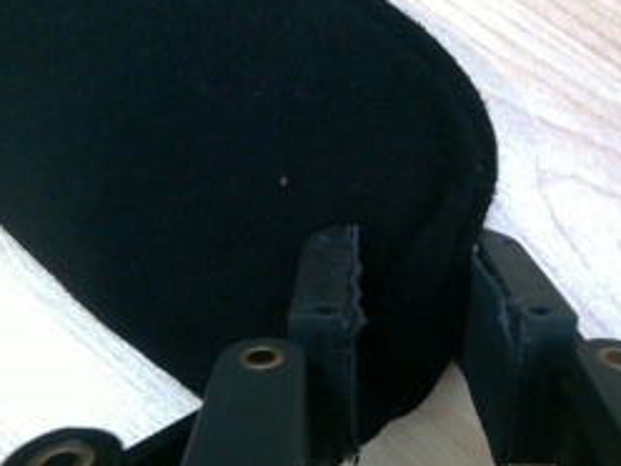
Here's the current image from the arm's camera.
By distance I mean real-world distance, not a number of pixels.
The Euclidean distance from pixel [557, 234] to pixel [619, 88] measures 3.3 centimeters.
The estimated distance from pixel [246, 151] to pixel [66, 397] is 7.1 centimeters.
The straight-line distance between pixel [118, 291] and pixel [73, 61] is 4.5 centimeters.
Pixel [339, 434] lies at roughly 7.7 centimeters from the camera.
